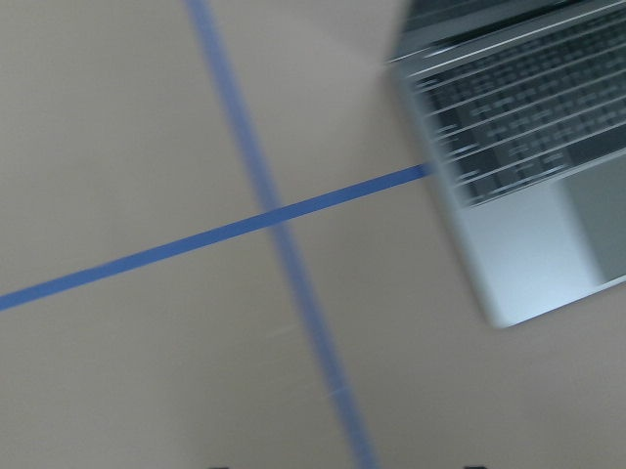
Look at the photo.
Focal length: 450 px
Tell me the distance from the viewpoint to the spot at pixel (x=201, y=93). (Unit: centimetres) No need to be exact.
That's 33 centimetres.

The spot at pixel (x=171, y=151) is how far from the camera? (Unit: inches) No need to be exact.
Somewhere near 13 inches.

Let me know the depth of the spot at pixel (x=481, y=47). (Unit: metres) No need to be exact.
The depth is 0.34 metres.

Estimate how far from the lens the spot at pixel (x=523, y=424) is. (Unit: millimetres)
Its depth is about 345 millimetres.

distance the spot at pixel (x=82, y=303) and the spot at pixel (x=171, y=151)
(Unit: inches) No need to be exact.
5 inches or so.

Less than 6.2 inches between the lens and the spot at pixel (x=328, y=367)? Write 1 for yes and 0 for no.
0

